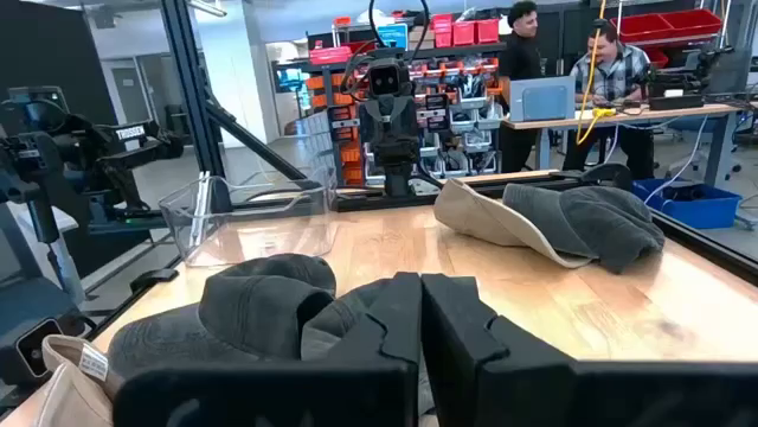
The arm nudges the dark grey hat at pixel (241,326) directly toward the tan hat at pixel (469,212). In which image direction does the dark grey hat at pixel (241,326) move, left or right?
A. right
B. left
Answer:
A
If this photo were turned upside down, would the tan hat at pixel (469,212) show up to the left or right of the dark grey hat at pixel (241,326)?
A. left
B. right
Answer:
A
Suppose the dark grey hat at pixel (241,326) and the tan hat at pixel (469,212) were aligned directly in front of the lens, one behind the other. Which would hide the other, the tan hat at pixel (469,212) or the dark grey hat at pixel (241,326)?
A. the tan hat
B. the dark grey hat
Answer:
B
